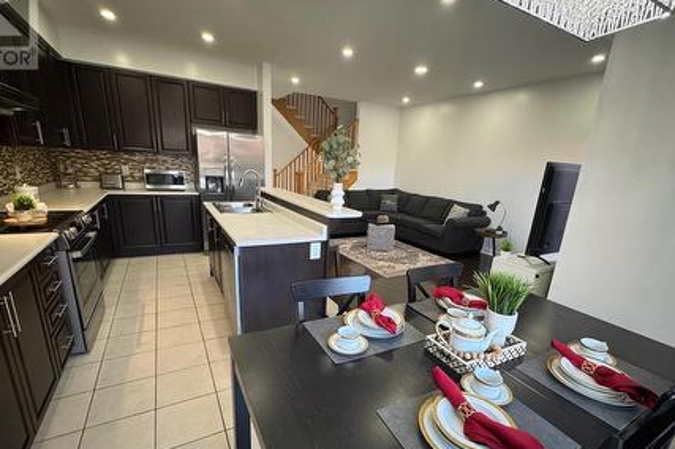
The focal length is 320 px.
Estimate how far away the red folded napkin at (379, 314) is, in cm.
129.9
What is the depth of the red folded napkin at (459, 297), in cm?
150.9
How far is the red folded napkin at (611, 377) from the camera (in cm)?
98.9
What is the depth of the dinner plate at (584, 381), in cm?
98.7
